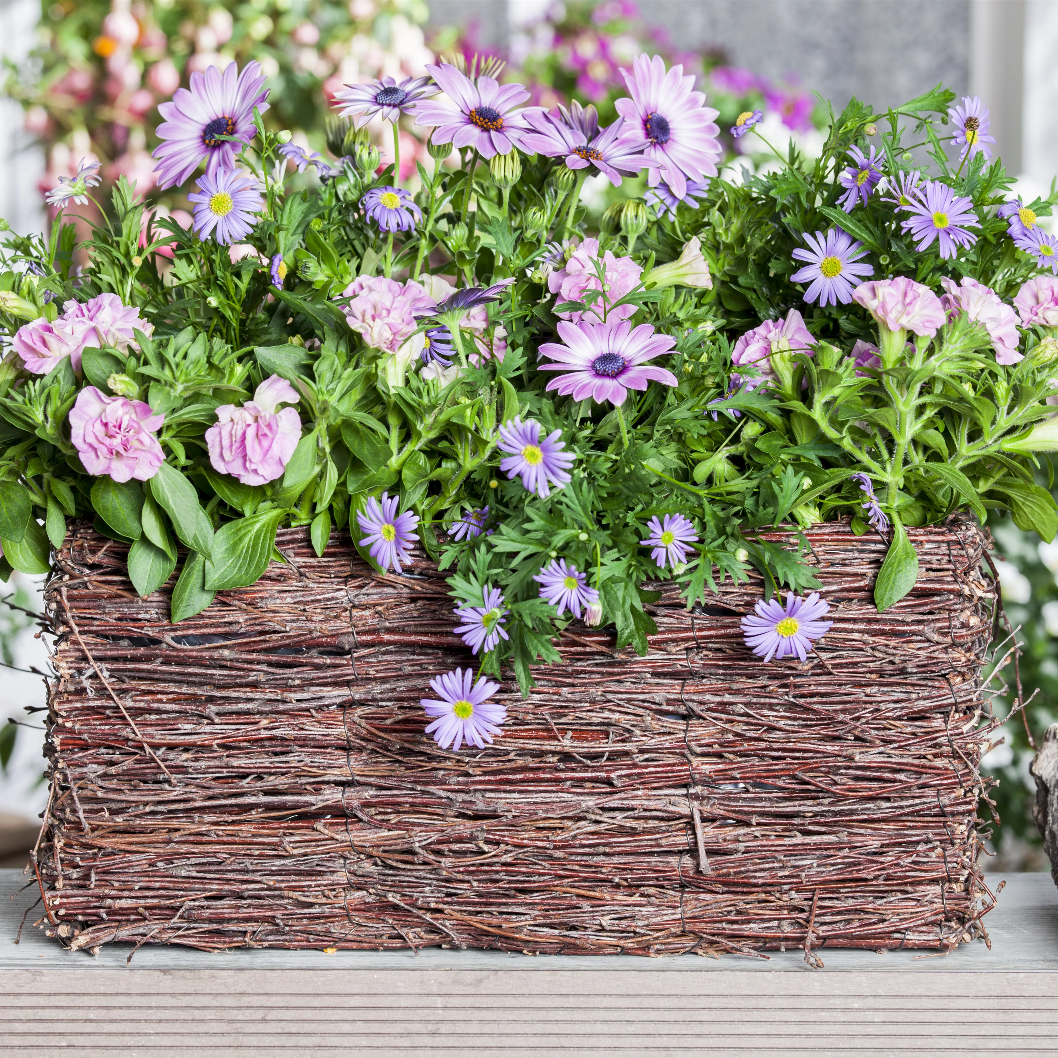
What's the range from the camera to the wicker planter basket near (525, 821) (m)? 0.669 m
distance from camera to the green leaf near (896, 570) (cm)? 66.1 cm
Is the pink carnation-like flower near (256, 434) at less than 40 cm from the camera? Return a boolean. false
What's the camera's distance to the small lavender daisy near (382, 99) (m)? 0.679 m
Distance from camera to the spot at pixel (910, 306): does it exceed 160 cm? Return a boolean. false
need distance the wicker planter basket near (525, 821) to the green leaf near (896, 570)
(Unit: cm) 20.2 cm
